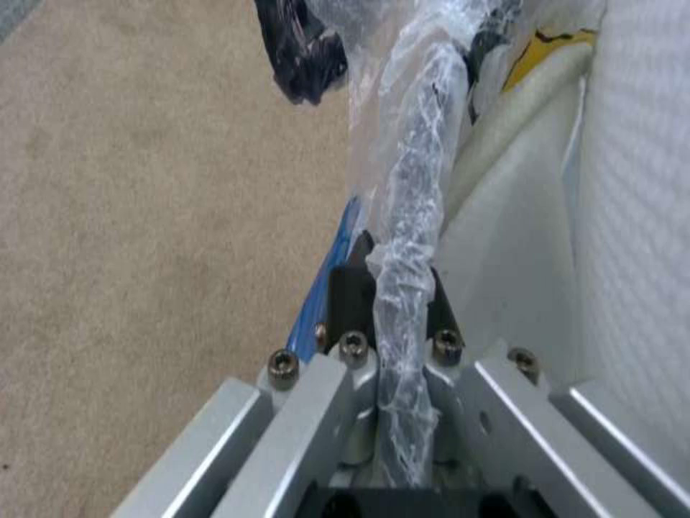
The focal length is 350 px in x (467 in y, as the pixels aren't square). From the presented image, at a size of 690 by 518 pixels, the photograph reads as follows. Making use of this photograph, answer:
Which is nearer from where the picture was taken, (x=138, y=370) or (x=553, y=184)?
(x=553, y=184)

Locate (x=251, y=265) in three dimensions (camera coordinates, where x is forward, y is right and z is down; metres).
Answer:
(0.467, -0.123, 0.004)

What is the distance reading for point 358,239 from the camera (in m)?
0.121

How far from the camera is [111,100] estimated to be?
1.789 ft

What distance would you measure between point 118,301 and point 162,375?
3.67 inches

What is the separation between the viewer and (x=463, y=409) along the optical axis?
3.51 inches

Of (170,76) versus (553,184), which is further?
(170,76)

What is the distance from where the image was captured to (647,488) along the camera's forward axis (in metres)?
0.064

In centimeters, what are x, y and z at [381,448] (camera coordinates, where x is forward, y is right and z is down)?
(9.2, 1.0, 3.7)

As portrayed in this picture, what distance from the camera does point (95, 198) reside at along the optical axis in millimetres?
471

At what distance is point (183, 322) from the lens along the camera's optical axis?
0.422 m

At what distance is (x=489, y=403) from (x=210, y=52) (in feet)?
2.258

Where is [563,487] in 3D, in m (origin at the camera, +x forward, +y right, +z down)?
(0.062, 0.039, 0.030)

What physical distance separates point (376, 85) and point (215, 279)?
0.371 m

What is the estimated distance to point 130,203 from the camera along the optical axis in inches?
18.67

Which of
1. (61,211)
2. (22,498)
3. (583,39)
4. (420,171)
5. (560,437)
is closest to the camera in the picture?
(560,437)

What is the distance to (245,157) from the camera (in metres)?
0.538

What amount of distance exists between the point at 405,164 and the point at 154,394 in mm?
388

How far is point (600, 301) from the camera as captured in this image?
0.129 m

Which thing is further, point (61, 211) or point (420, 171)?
point (61, 211)

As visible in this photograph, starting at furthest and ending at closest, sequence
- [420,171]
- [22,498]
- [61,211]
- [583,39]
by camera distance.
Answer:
[61,211], [22,498], [583,39], [420,171]

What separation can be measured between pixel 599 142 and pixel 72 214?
561 mm

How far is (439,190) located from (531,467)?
5.7 cm
